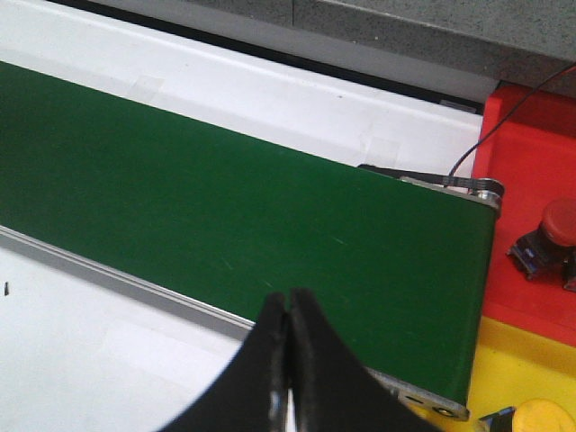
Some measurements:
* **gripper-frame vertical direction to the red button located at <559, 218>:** Down.
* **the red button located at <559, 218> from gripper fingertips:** 28.7 cm.
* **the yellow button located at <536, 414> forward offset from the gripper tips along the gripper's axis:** 10.3 cm.
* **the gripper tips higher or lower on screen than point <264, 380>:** Higher.
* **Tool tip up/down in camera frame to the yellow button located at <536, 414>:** Down.
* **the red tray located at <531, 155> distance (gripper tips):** 41.8 cm.
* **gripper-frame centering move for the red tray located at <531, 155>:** Right by 24.0 cm; down by 3.8 cm.
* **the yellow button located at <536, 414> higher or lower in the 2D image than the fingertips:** Lower.
